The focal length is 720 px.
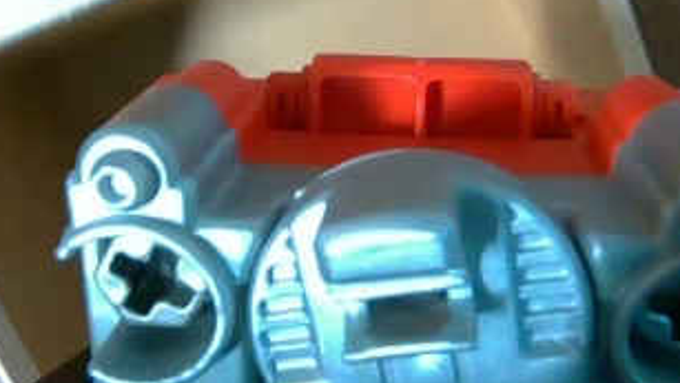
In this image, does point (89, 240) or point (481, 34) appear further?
point (481, 34)

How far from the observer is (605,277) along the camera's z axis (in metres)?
0.07

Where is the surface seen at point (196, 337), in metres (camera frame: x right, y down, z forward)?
(-0.013, 0.014, 0.071)

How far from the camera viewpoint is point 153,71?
0.28 meters

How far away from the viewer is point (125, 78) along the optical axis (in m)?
0.28

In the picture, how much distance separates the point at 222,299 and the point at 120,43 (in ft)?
0.74

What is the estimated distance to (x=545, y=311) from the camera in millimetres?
67

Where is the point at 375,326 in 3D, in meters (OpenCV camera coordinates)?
(0.003, 0.012, 0.068)

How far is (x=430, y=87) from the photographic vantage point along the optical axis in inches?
3.54

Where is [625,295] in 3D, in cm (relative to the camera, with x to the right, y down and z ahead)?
(2.7, 1.0, 6.6)

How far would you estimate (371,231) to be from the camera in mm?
64

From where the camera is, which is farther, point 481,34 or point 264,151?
point 481,34

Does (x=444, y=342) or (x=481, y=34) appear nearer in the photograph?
(x=444, y=342)

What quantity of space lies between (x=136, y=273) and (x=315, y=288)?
0.02 meters

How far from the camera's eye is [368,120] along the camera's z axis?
0.09m

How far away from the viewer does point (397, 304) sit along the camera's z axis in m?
0.07

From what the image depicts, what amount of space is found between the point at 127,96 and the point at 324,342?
9.07 inches

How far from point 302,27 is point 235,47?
26mm

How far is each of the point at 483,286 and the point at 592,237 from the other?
0.037 ft

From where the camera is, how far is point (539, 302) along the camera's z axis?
0.07 m
